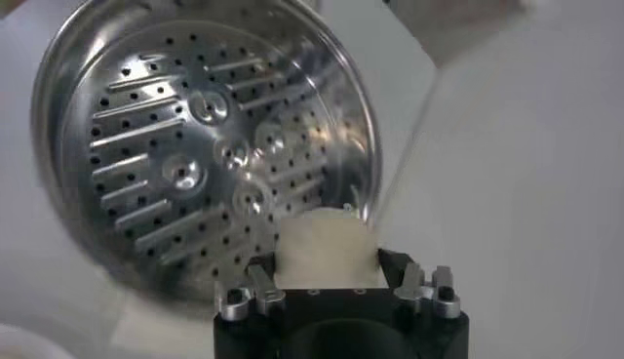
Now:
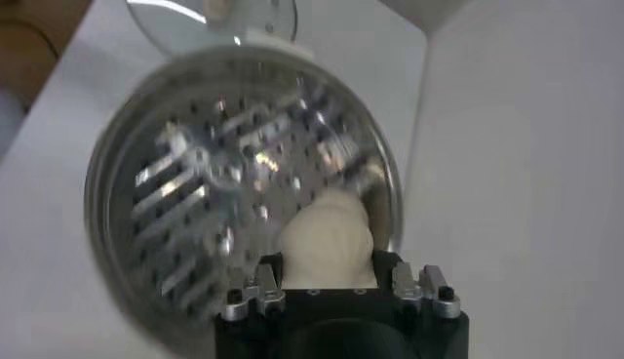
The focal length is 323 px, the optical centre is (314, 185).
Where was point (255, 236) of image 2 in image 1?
[221, 183]
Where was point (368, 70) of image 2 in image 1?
[374, 79]
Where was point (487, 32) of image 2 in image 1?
[494, 72]
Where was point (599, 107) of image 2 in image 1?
[586, 151]
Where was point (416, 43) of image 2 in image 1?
[426, 70]
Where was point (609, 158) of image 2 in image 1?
[588, 198]
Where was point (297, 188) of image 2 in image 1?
[277, 150]
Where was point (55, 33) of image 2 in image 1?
out of view
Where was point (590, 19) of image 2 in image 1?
[591, 74]
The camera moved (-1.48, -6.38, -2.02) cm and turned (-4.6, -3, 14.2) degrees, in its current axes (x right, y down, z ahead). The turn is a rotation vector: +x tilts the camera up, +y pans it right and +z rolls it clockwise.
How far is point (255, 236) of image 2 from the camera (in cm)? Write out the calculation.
In image 1: (221, 183)
Lens distortion: small
Corrected for the turn = (221, 183) rotated by (4.6, 3, -14.2) degrees = (238, 178)
Shift in y = 178 − 236 = -58 px
Pixels from centre = 178 − 185 = -7 px
Depth = (focal length × move down − pixels from centre × move ahead) / shift = (323 × (-6.38) − (-7) × (-2.02)) / (-58) = (-2060.74 − 14.14) / (-58) = -2074.88 / (-58) = 35.8 cm
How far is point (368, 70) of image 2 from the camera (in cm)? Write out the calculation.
In image 1: (374, 79)
Lens distortion: small
Corrected for the turn = (374, 79) rotated by (4.6, 3, -14.2) degrees = (361, 34)
Shift in y = 34 − 70 = -36 px
Pixels from centre = 34 − 185 = -151 px
Depth = (focal length × move down − pixels from centre × move ahead) / shift = (323 × (-6.38) − (-151) × (-2.02)) / (-36) = (-2060.74 − 305.02) / (-36) = -2365.76 / (-36) = 65.7 cm
